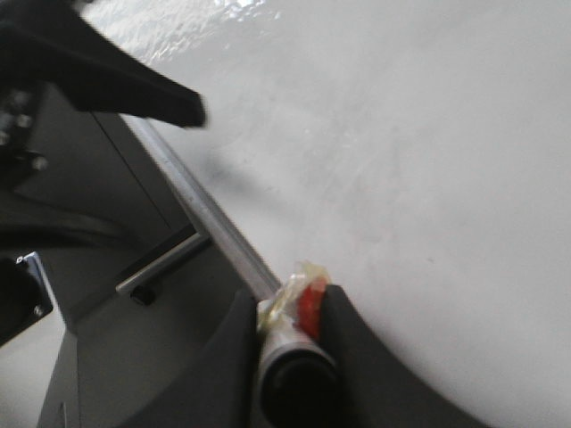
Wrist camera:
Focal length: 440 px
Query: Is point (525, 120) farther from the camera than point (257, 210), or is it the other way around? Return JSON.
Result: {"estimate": "point (257, 210)"}
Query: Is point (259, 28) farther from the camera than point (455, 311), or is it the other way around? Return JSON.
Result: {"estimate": "point (259, 28)"}
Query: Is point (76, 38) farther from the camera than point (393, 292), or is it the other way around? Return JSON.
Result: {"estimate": "point (393, 292)"}
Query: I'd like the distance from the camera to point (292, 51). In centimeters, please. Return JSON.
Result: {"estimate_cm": 28.4}
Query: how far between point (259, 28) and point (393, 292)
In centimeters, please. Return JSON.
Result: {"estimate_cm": 20.7}
